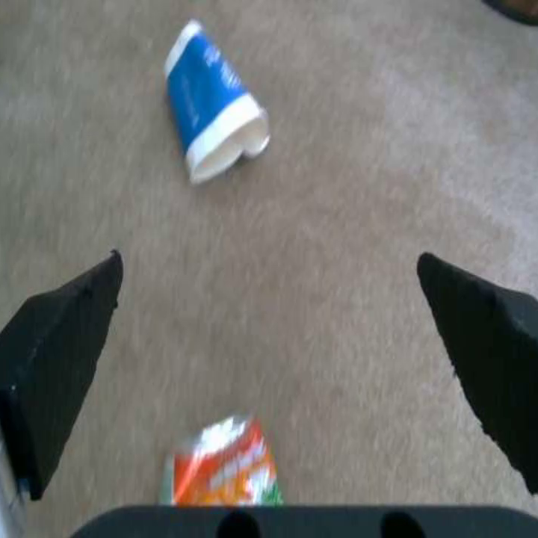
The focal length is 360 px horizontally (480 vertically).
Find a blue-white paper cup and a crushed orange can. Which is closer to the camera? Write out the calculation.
Blue-white paper cup: pixel (212, 111), depth ~ 37.4 cm
Crushed orange can: pixel (224, 467), depth ~ 25.7 cm
Depths: 25.7 < 37.4
Closer to the camera: crushed orange can
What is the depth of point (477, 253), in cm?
43.9
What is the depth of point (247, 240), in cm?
38.1
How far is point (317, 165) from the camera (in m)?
0.44
